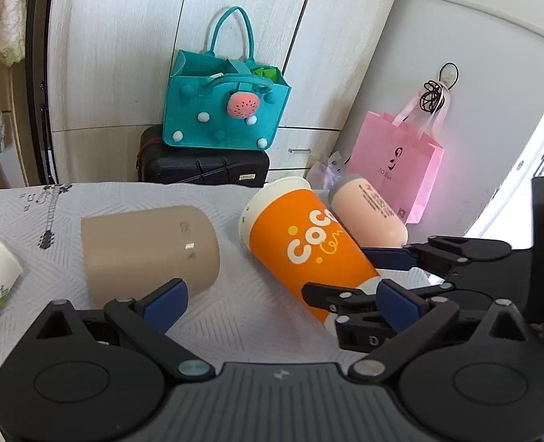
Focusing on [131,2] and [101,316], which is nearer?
[101,316]

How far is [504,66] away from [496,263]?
2.363 feet

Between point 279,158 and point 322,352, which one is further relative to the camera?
point 279,158

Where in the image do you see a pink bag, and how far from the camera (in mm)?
(396, 173), 823 mm

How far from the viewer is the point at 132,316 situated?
8.3 centimetres

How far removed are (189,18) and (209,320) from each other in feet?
2.37

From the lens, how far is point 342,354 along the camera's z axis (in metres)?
0.25

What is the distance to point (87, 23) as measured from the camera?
1.627 feet

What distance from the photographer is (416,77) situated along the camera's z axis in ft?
2.63

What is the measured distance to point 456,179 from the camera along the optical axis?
0.71 metres

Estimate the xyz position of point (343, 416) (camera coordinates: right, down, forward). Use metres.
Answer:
(0.013, 0.036, 0.046)

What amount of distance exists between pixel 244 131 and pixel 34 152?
508 mm

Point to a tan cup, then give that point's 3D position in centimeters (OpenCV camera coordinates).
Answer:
(148, 245), at (-8.5, 1.7, 19.3)

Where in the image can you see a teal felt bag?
(228,113)

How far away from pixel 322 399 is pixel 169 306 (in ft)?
0.28

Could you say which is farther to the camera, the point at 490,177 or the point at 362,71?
the point at 362,71

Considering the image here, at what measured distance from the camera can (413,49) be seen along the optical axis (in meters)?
0.79

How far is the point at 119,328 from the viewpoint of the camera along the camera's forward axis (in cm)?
7.6

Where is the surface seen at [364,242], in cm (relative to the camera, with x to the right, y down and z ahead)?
(11.0, 2.5, 34.5)

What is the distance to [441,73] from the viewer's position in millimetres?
714
